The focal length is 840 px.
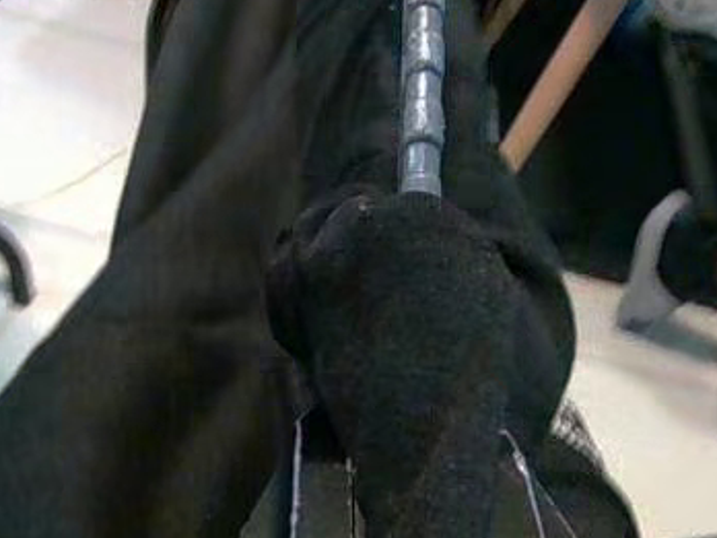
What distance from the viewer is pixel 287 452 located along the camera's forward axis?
0.261ft

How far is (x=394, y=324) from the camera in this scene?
81 millimetres

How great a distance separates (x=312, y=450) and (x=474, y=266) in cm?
2.4

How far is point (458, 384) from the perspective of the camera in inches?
3.00

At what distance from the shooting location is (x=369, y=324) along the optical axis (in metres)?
0.082

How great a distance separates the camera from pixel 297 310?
0.303 ft

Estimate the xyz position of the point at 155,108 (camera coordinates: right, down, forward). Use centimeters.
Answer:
(-6.4, -5.0, 26.2)

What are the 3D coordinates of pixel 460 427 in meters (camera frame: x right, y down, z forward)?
(0.009, 0.014, 0.074)

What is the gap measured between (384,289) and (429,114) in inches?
1.72

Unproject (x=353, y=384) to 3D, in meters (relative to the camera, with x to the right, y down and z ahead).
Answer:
(-0.001, 0.011, 0.079)

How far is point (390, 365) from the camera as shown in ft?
0.257

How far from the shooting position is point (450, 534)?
2.73 inches

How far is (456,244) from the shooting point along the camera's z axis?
8.5cm

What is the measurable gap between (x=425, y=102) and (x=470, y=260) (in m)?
0.043

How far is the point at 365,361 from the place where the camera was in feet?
0.261
